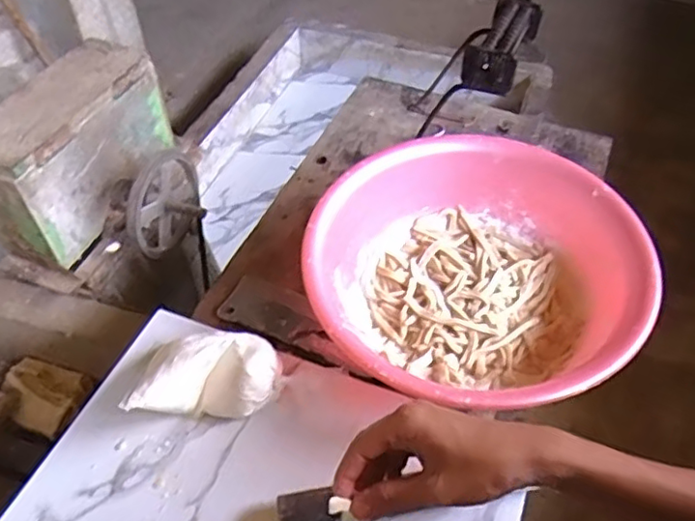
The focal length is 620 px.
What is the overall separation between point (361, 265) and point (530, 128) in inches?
18.29

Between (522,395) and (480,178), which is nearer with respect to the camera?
(522,395)

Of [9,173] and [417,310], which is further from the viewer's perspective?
[9,173]

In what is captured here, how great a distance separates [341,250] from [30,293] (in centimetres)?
63.4

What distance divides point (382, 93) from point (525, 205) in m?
0.40

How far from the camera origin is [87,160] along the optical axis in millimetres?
1074

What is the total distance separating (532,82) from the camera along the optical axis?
2.37 metres

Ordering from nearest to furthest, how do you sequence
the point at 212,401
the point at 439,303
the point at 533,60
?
the point at 212,401
the point at 439,303
the point at 533,60

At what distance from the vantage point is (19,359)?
119.2cm

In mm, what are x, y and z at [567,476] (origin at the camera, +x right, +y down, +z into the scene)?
(145, 141, 403)

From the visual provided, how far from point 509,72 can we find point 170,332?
55.4 cm

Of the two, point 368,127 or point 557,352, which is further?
point 368,127

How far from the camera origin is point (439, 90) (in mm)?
1131

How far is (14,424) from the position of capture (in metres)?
1.14

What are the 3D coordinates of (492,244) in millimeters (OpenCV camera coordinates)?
(212, -24, 886)

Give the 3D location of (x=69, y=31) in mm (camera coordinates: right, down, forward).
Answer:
(-817, -677, 1842)

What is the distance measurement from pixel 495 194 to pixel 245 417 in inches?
18.79

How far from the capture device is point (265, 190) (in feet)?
7.25

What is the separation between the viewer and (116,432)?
72.0 centimetres

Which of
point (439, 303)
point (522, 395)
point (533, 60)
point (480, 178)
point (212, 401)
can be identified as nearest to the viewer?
point (522, 395)

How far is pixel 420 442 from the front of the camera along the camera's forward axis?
1.399 ft

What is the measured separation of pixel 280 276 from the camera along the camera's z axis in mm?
882

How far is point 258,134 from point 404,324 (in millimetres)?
1760
